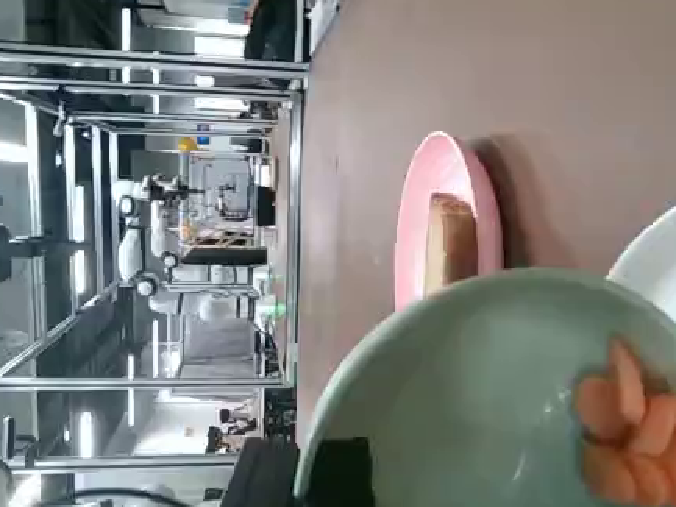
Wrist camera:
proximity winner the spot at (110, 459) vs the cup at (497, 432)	The cup at (497, 432).
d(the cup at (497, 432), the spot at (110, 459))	188.3 centimeters.
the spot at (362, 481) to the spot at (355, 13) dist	92.8 centimeters.
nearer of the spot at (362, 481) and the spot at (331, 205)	The spot at (362, 481).
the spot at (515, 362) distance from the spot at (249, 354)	471.3 centimeters.
